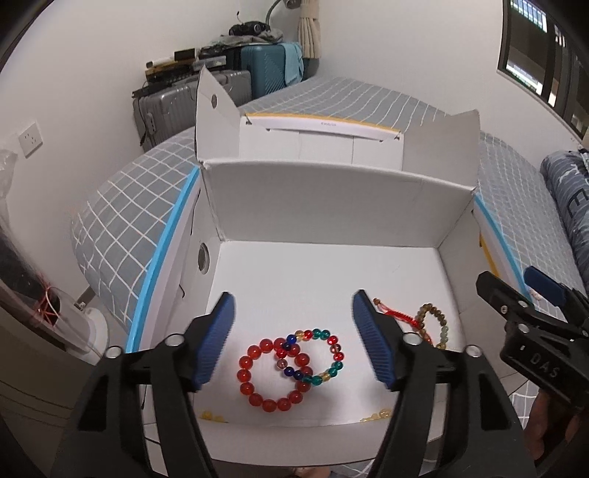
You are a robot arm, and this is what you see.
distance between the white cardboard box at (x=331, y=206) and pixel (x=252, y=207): 88 mm
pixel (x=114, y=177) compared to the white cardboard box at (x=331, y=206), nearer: the white cardboard box at (x=331, y=206)
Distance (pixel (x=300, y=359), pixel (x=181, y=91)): 777 mm
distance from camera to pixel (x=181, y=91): 541 mm
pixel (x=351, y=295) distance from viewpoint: 252 mm
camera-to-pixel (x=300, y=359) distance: 195 mm
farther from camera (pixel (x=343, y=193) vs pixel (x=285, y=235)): pixel (x=285, y=235)
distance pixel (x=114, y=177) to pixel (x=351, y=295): 534 mm
